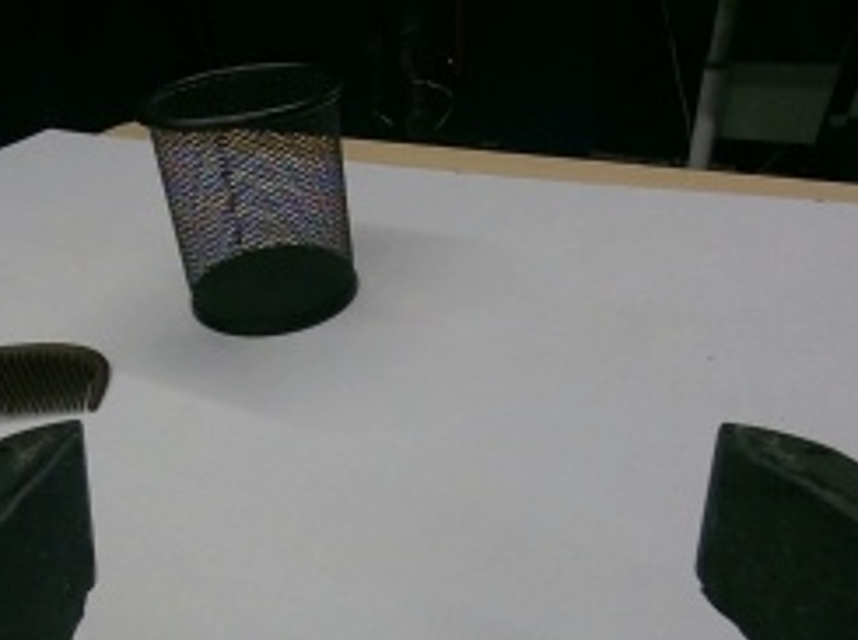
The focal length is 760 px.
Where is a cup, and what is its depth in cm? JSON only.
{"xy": [243, 124], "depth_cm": 28.8}
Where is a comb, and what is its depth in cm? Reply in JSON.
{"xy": [33, 379], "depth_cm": 33.4}
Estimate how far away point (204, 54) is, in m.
1.557
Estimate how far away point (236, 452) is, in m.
0.285
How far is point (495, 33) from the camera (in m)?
1.850
